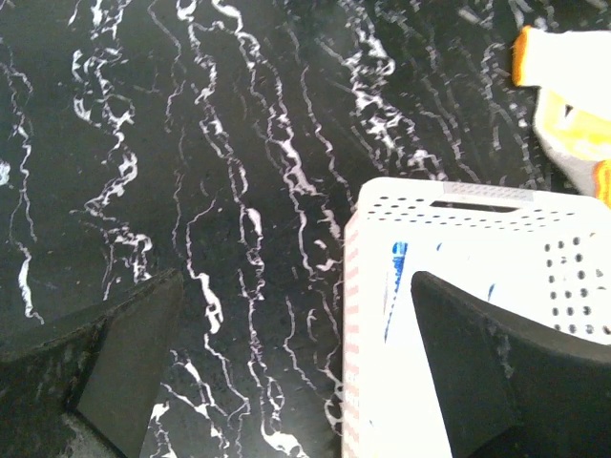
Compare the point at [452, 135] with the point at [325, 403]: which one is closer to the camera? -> the point at [325, 403]
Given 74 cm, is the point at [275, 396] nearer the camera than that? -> yes
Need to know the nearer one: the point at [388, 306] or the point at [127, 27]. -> the point at [388, 306]
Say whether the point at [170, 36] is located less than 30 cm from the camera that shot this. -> no
